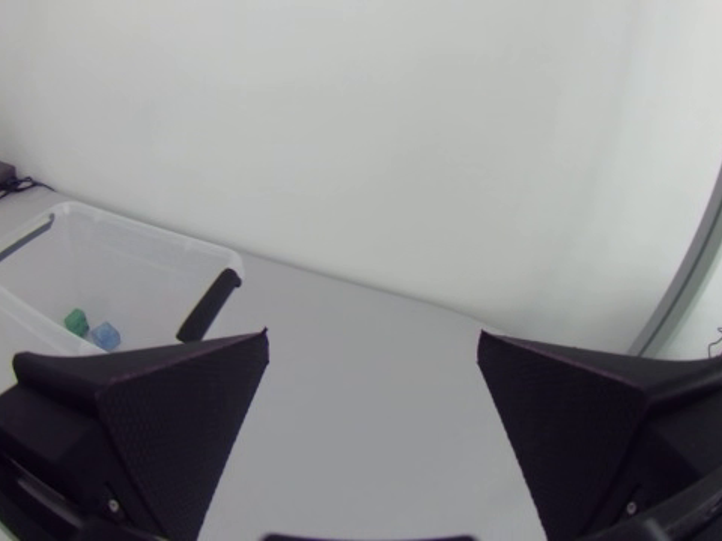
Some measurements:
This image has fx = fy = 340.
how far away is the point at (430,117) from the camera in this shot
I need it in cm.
55.1 centimetres
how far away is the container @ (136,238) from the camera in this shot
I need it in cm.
33.2 centimetres
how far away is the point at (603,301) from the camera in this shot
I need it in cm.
70.6 centimetres
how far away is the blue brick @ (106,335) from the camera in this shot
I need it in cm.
37.0 centimetres
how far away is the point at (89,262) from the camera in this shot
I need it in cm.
34.2 centimetres
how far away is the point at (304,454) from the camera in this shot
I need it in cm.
34.5 centimetres
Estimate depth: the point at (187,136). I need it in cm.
58.6 centimetres
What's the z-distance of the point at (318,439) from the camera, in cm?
36.8 centimetres
